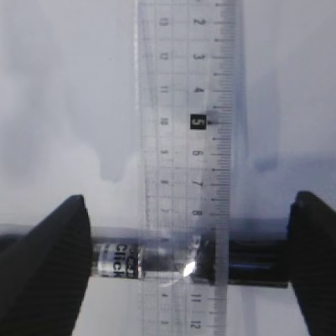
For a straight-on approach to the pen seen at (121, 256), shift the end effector twenty-two millimetres left and thirty-one millimetres down.
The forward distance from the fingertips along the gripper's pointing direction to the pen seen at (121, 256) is thirteen millimetres.
